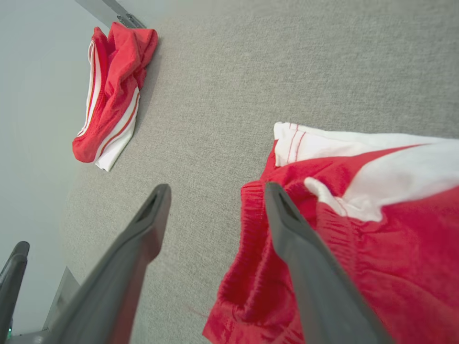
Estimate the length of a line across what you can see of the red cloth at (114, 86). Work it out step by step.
True span: about 17.7 cm
Opposite edges: (103, 150), (126, 27)
Apparent span = sqrt((126 - 103)^2 + (150 - 27)^2) = 125 px
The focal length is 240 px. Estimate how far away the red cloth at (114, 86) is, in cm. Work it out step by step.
Depth = focal length * true span / apparent span = 240 * 17.7 / 125 = 34.0 cm
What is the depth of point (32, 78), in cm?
72.0
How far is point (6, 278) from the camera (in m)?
0.169
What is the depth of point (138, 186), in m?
0.294
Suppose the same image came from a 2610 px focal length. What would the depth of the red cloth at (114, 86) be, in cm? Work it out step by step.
Depth = focal length * true span / apparent span = 2610 * 17.7 / 125 = 369.6 cm
